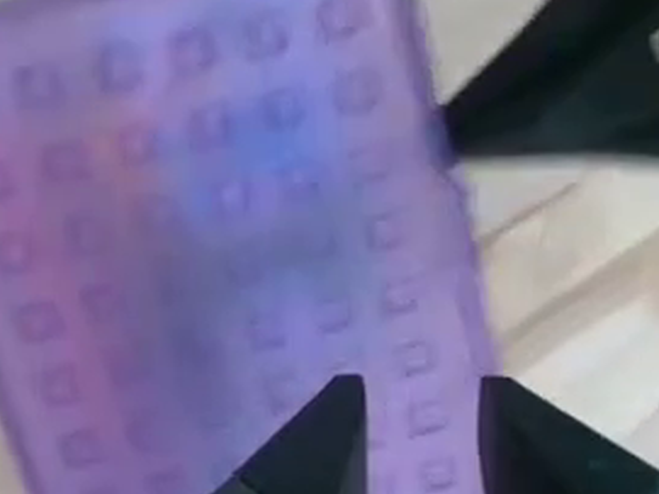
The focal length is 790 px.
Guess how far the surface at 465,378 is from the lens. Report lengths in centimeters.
The depth is 20.4 cm.

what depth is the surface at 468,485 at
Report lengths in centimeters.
The camera is 20.3 cm from the surface at 468,485.

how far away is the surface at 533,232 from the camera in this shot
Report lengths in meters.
Around 0.365 m.

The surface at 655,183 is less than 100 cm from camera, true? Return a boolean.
True

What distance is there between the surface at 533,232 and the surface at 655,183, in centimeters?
It's about 9.0 cm.

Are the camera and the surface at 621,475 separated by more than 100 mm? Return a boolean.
False

